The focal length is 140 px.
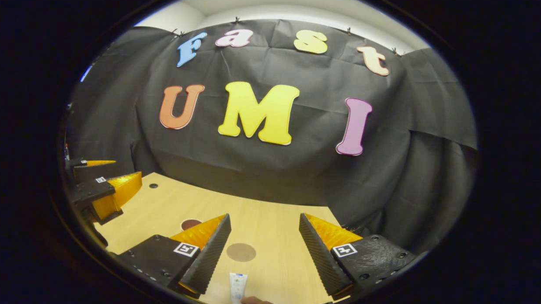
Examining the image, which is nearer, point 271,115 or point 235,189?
point 271,115

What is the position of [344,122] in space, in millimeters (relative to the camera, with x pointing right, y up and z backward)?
(361, 165, -608)

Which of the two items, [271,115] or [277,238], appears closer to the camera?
[277,238]

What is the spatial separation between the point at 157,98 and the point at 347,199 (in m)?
1.478

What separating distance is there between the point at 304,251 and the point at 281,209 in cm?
30.0

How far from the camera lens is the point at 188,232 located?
0.290ft

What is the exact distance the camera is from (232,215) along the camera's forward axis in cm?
54.4

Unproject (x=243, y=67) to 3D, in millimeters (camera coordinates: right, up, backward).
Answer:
(-146, 528, -637)

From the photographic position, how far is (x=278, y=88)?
0.632m

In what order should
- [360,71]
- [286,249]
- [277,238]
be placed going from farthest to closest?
[360,71]
[277,238]
[286,249]

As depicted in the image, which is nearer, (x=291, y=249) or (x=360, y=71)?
(x=291, y=249)

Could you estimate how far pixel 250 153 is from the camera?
0.687 metres

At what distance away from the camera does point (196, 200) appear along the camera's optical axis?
588 mm

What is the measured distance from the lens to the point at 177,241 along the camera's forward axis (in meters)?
0.062

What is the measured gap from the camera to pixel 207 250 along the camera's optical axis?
2.65 inches

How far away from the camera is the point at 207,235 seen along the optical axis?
9.0 cm

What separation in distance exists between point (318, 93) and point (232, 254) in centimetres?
84.5

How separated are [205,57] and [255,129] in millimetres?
686

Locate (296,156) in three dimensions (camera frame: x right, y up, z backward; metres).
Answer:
(0.125, -0.022, -0.660)

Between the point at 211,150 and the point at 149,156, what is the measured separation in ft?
1.847

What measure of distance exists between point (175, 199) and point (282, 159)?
0.583 m

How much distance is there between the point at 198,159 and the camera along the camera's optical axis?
2.315 feet

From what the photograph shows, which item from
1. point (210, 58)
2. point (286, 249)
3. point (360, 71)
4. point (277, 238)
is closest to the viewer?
point (286, 249)
